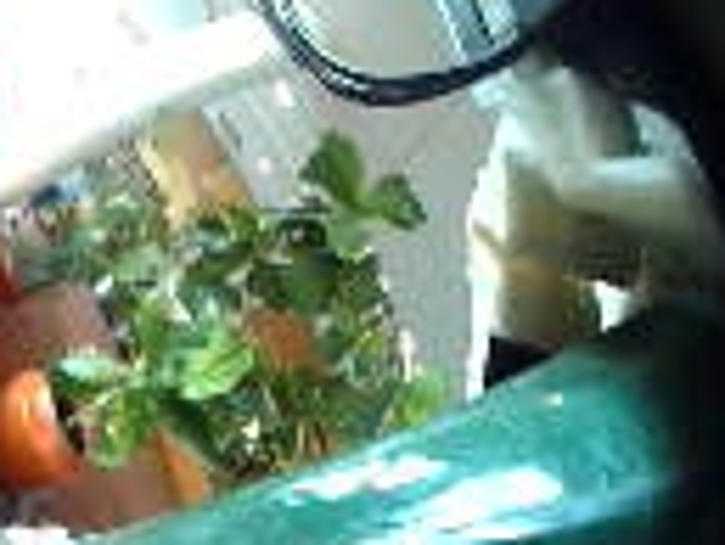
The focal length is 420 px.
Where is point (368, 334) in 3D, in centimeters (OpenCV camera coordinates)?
(2.5, 25.8, 207.4)

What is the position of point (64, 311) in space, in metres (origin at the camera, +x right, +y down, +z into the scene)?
(-2.918, 0.195, 3.861)

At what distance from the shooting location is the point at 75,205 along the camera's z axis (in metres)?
3.677

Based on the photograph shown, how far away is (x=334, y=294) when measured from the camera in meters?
1.822

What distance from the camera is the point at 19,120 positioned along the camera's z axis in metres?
2.674

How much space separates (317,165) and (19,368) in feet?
7.527

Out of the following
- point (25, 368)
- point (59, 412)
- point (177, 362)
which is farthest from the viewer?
point (25, 368)

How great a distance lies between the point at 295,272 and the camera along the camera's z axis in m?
1.812

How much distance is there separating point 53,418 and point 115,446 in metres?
0.969

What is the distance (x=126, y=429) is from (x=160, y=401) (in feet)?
0.419

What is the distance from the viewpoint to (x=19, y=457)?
1298 millimetres

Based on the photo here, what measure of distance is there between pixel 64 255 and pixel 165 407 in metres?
2.437

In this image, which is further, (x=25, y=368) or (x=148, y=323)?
(x=25, y=368)

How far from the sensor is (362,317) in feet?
6.274

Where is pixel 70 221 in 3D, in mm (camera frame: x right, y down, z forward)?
(-2444, -671, 3555)

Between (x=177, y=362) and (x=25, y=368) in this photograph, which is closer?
(x=177, y=362)

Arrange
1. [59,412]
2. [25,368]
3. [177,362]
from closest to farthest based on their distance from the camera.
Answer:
[177,362]
[59,412]
[25,368]

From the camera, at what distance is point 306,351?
5.249 m

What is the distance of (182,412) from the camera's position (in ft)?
3.398

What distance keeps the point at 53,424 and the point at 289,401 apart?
1245 mm

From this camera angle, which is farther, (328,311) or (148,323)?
(328,311)

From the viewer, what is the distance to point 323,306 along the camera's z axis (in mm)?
1825

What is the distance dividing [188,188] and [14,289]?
3.309 m
